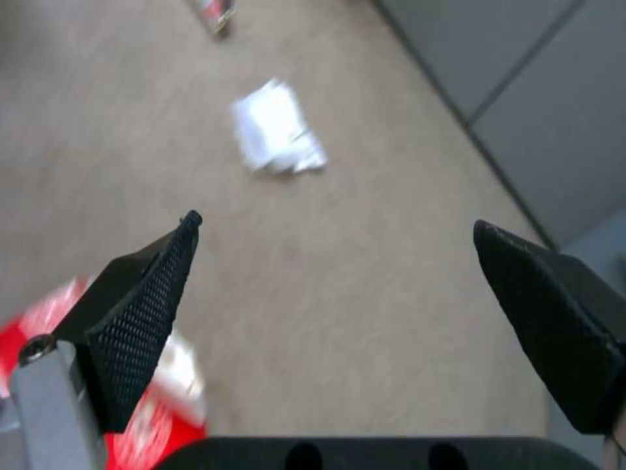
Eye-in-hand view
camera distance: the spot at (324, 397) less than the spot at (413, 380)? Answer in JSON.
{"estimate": true}
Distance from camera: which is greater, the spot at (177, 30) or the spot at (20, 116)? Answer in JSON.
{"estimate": "spot at (177, 30)"}
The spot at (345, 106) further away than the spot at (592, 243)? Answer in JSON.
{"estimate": false}
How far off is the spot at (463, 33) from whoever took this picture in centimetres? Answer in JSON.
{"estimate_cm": 98.7}
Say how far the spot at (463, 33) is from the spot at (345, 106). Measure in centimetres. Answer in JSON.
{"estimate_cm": 66.8}
